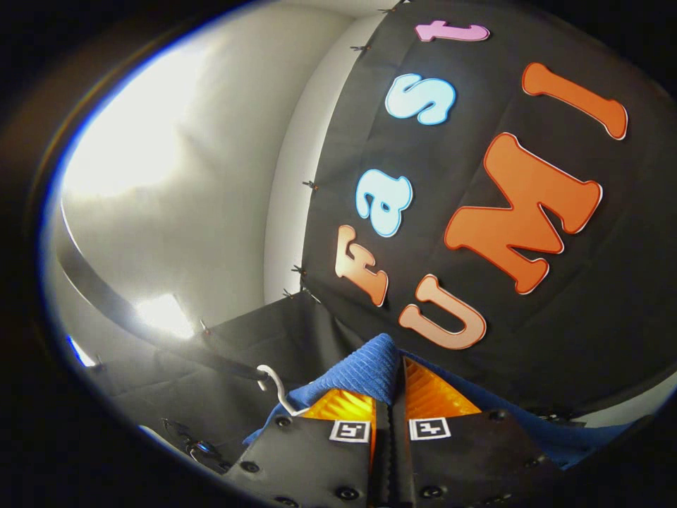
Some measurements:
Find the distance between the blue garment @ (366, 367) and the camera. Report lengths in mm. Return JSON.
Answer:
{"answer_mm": 108}
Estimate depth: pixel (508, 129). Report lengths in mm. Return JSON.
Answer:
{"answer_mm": 370}
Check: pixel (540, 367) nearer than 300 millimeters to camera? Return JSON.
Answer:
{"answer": false}
